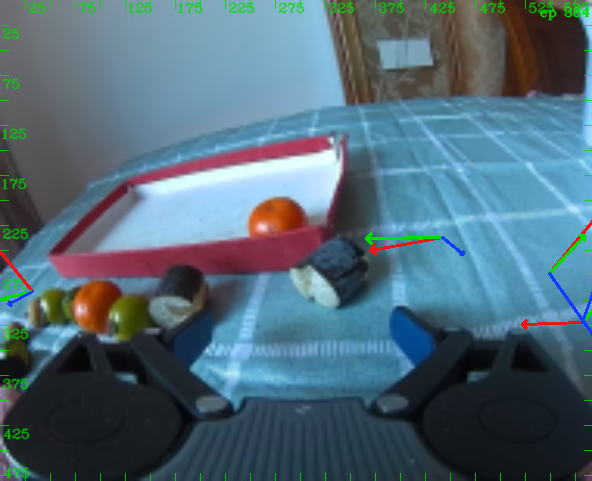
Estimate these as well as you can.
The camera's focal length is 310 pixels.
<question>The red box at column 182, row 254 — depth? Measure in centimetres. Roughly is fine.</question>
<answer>The red box at column 182, row 254 has a depth from the camera of 22cm.</answer>
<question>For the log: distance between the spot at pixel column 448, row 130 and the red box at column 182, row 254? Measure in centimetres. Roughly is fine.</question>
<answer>Measured point to point, the spot at pixel column 448, row 130 and the red box at column 182, row 254 are 40cm apart.</answer>
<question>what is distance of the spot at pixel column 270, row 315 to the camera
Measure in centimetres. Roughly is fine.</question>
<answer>The spot at pixel column 270, row 315 lies at roughly 19cm from the camera.</answer>
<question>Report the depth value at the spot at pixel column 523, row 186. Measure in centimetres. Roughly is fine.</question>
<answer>The z-distance from the camera to the spot at pixel column 523, row 186 is 24cm.</answer>
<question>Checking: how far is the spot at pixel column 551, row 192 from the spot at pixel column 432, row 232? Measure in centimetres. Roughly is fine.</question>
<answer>The actual distance between the spot at pixel column 551, row 192 and the spot at pixel column 432, row 232 is close to 15cm.</answer>
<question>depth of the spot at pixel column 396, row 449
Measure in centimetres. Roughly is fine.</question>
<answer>Seen from the camera, the spot at pixel column 396, row 449 lies at a depth of 4cm.</answer>
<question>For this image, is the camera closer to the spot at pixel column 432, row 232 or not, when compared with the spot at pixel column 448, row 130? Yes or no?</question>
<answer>Yes</answer>
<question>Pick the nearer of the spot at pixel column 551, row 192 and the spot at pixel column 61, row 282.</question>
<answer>Of the spot at pixel column 551, row 192 and the spot at pixel column 61, row 282, the lower depth value goes to the spot at pixel column 551, row 192.</answer>
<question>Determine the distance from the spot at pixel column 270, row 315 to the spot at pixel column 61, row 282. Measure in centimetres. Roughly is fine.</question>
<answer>In the real scene, the spot at pixel column 270, row 315 and the spot at pixel column 61, row 282 are separated by 28cm, point to point.</answer>
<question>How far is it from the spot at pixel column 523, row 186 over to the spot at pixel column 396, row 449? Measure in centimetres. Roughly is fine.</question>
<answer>The distance of the spot at pixel column 523, row 186 from the spot at pixel column 396, row 449 is about 30cm.</answer>
